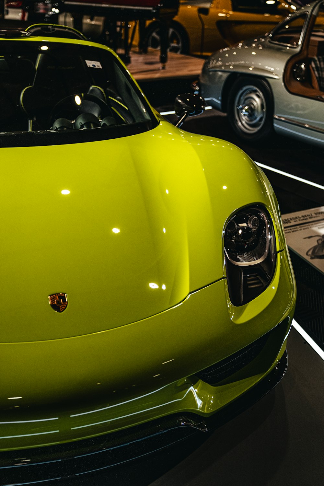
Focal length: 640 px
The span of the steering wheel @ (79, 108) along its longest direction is 37 centimetres.
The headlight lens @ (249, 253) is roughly 27 centimetres across.
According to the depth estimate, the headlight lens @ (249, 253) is 342 centimetres from the camera.
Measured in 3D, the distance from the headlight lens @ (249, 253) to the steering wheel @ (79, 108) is 152 centimetres.
